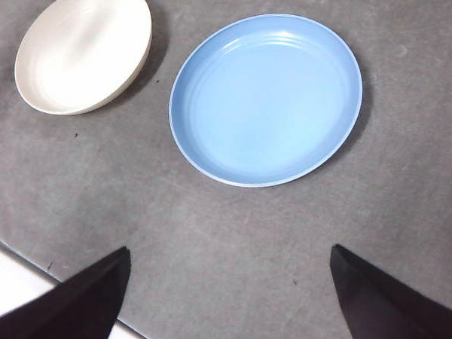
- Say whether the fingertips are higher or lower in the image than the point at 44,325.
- higher
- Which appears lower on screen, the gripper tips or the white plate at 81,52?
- the gripper tips
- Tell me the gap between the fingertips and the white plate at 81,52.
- approximately 17.3 inches
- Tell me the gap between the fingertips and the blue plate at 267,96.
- approximately 10.9 inches
